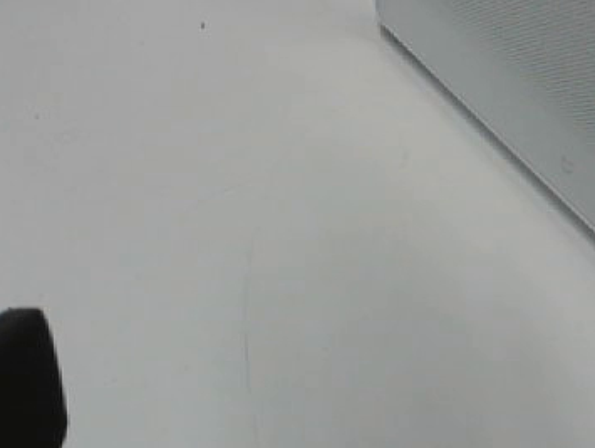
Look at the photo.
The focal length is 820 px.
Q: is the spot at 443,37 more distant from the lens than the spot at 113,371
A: yes
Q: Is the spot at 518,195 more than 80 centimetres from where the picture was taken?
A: no
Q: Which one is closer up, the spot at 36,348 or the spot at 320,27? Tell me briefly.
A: The spot at 36,348 is nearer the lens.
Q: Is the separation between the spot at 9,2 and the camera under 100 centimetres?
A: yes
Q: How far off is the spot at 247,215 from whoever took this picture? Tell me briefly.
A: About 46.0 centimetres from the camera.
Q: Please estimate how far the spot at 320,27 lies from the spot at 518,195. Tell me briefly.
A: Roughly 18.4 centimetres in a straight line.
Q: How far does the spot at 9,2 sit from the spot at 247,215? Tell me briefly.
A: I'd say 25.1 centimetres.
